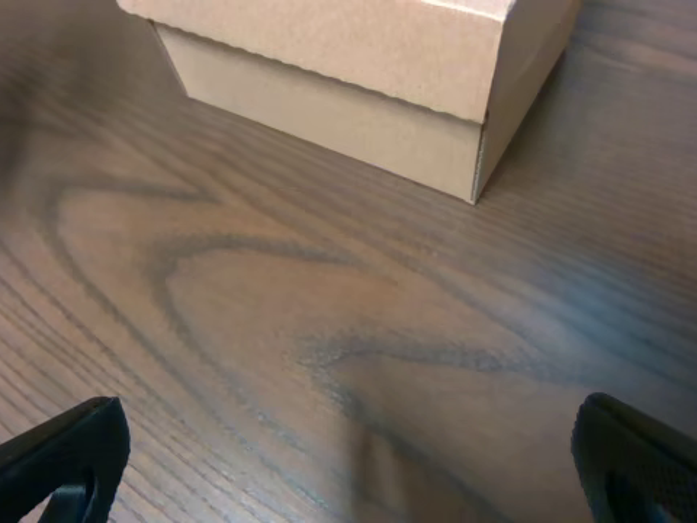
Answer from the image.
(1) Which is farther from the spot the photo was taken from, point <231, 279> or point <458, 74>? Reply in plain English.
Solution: Ranking point <231, 279> and point <458, 74> by depth, the farther comes out as point <231, 279>.
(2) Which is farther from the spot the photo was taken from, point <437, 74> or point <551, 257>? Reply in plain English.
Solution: Ranking point <437, 74> and point <551, 257> by depth, the farther comes out as point <551, 257>.
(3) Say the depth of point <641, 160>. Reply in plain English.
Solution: The z-distance from the camera to point <641, 160> is 22.8 cm.
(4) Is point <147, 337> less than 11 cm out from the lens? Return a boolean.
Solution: False
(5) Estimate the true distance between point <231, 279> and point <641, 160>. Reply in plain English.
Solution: Point <641, 160> lies at a distance from point <231, 279> of about 20.6 cm.
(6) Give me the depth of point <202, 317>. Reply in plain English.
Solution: The estimated depth of point <202, 317> from the camera is 21.4 cm.
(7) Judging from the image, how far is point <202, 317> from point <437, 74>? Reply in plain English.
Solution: A straight line from point <202, 317> to point <437, 74> would be 14.2 cm long.
